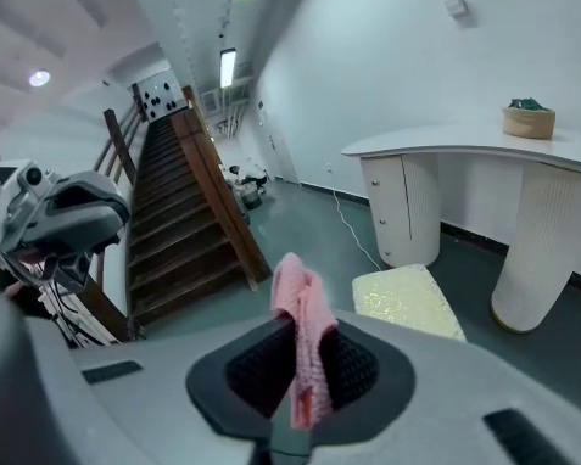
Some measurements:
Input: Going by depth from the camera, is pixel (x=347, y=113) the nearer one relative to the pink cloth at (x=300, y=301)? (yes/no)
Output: No.
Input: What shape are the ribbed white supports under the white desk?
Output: Rounded, like columns
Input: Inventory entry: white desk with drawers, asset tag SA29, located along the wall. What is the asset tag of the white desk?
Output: SA29
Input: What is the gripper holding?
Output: A pink cloth
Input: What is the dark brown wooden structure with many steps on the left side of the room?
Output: It is a staircase.
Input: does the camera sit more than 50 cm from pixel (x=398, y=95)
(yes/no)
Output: Yes.
